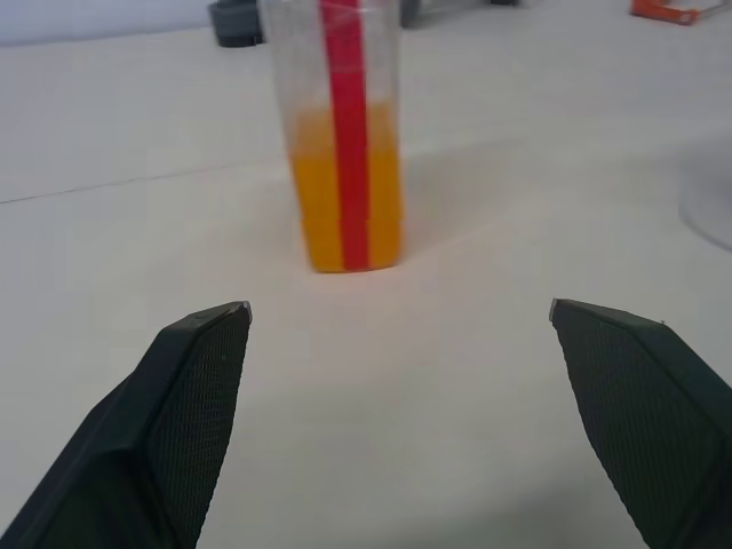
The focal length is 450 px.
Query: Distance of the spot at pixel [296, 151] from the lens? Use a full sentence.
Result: From the viewpoint of this photo, the spot at pixel [296, 151] is 7.0 inches away.
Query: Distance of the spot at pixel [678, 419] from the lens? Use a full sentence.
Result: From the viewpoint of this photo, the spot at pixel [678, 419] is 2.5 inches away.
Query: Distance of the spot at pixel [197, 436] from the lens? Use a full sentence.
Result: From the viewpoint of this photo, the spot at pixel [197, 436] is 2.8 inches away.
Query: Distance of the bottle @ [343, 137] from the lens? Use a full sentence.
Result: From the viewpoint of this photo, the bottle @ [343, 137] is 6.7 inches away.
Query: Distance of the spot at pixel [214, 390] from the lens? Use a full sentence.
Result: From the viewpoint of this photo, the spot at pixel [214, 390] is 3.1 inches away.
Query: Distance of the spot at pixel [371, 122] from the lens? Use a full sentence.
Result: From the viewpoint of this photo, the spot at pixel [371, 122] is 6.6 inches away.
